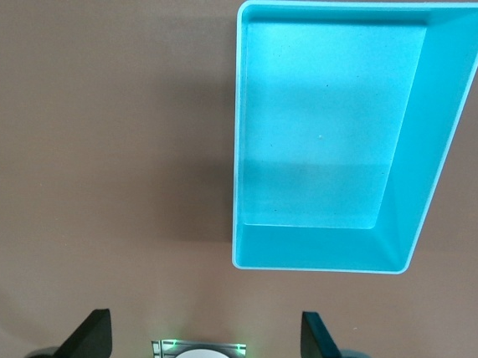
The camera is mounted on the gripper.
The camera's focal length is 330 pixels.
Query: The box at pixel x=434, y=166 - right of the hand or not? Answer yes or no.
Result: Yes.
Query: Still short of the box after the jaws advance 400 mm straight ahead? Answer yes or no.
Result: No.
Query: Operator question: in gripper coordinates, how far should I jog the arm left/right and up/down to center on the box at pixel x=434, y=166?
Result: Right by 253 mm and up by 76 mm.
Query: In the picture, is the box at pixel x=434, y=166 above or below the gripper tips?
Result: Above.
